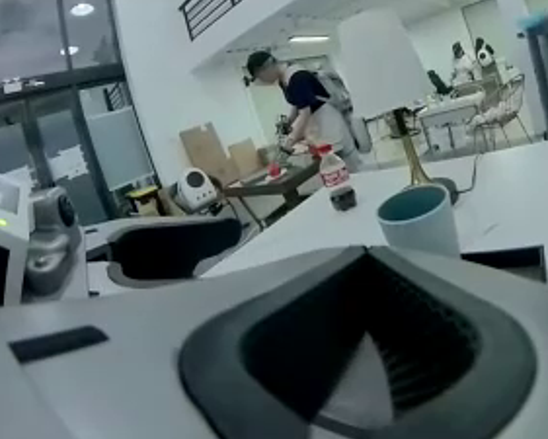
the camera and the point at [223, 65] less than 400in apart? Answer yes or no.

Yes

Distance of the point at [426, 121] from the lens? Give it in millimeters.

2755mm

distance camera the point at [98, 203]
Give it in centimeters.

487.4cm

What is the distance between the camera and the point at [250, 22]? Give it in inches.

146.2in

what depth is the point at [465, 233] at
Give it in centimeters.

39.6cm

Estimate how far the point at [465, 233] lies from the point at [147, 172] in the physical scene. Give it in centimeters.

553.9cm

